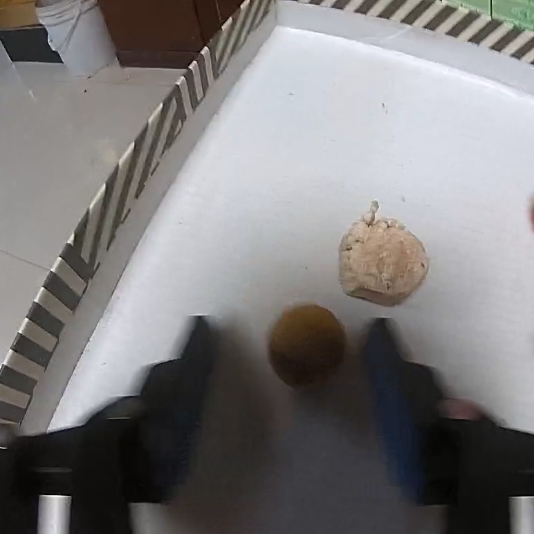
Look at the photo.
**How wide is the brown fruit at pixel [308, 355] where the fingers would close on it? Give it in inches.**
I'd estimate 0.9 in.

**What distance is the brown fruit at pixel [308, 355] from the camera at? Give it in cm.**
That's 11.1 cm.

